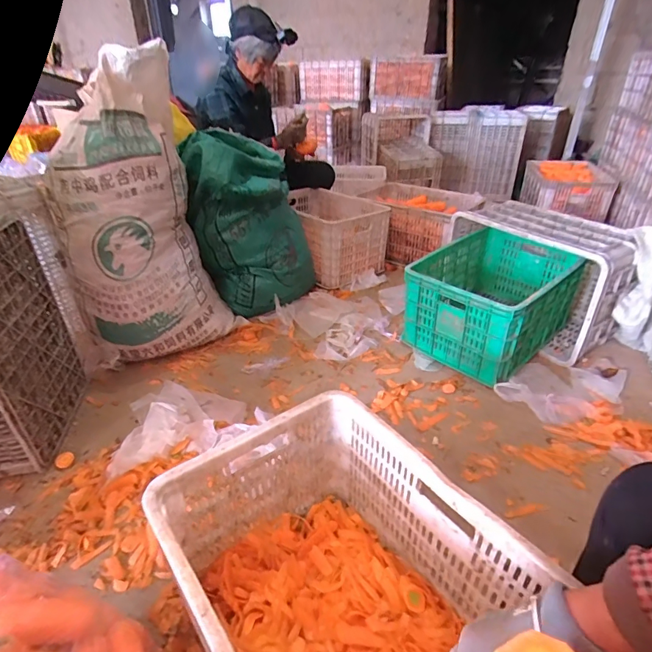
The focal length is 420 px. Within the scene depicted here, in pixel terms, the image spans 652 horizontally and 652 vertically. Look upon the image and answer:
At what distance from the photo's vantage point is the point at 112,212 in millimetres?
1035

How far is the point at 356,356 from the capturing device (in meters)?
1.275

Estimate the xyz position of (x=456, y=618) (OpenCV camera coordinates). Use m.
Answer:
(0.204, 0.456, 0.649)

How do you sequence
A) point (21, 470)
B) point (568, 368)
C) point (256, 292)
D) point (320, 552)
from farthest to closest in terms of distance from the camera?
point (256, 292)
point (568, 368)
point (21, 470)
point (320, 552)

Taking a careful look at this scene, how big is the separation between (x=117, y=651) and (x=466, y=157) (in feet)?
8.853

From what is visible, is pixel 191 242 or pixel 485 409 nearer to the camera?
pixel 485 409

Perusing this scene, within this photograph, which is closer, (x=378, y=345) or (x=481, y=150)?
(x=378, y=345)

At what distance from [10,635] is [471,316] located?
1041 mm

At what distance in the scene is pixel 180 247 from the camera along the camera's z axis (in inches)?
47.68

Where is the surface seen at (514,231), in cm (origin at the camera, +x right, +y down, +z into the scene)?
(56.7, -28.3, 125.1)

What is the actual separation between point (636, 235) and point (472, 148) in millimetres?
1564

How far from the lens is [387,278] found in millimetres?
1746

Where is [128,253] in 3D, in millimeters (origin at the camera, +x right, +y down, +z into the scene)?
(-518, -189, 1089)

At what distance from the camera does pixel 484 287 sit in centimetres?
155.2

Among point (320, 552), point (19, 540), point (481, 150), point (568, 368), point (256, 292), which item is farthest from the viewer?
point (481, 150)

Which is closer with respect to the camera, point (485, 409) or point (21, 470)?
point (21, 470)

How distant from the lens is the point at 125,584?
72.6cm

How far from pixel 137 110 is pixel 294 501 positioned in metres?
1.006

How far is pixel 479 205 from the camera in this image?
1.870 m

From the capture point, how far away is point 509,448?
96.6cm

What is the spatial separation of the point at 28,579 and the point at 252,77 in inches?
70.73

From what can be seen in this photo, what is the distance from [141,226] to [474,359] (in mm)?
956

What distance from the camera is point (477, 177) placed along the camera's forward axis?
2.629 m
